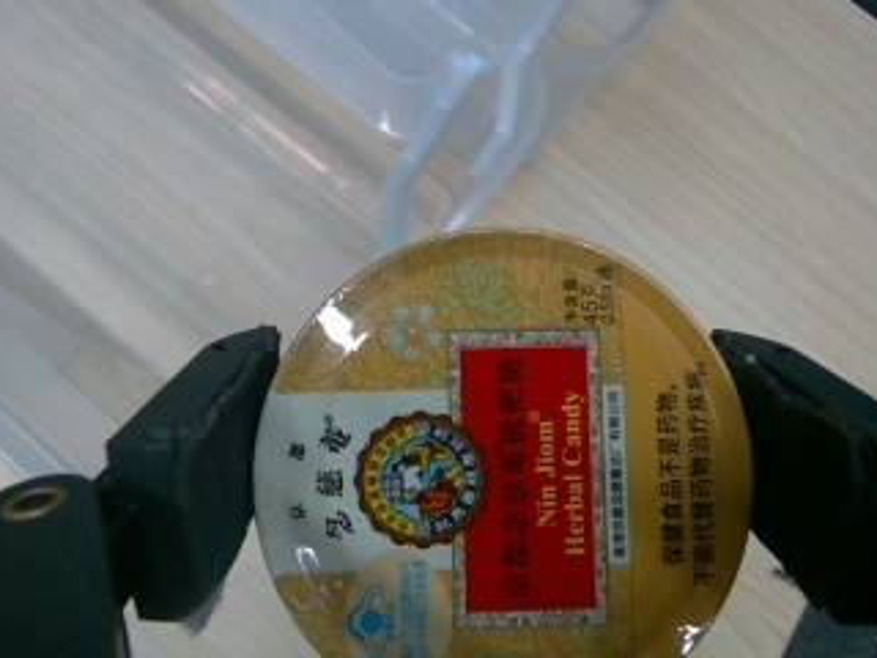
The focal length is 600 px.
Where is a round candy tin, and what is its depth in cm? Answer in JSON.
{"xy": [502, 459], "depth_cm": 7.0}
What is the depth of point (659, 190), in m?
0.308
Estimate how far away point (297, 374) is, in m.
0.071
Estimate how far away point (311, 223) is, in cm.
27.3
